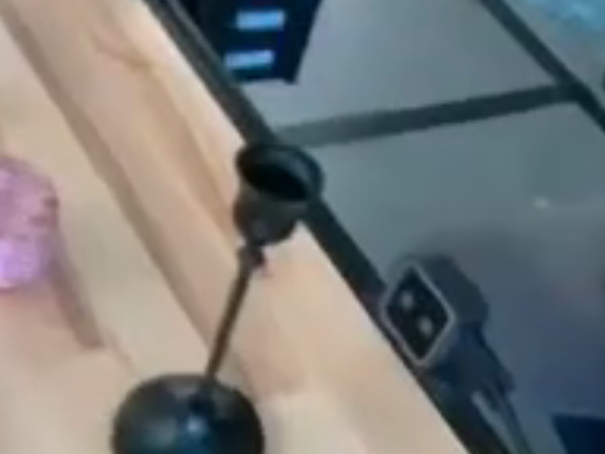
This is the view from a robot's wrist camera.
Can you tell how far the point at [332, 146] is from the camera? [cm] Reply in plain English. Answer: 203.7cm from the camera.
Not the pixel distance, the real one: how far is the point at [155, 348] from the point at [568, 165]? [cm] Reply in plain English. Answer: 183.0cm
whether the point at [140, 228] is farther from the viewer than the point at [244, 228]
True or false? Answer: true
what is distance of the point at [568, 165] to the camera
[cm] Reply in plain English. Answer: Depth: 221.9cm.
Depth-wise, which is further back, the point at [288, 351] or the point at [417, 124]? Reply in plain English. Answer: The point at [417, 124] lies farther out.
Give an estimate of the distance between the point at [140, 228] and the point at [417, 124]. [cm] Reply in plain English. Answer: Estimated: 163.7cm.
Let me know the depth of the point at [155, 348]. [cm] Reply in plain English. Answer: 52.2cm.
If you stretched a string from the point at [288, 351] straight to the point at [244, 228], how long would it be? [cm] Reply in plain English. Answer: About 18.0cm, straight-line.
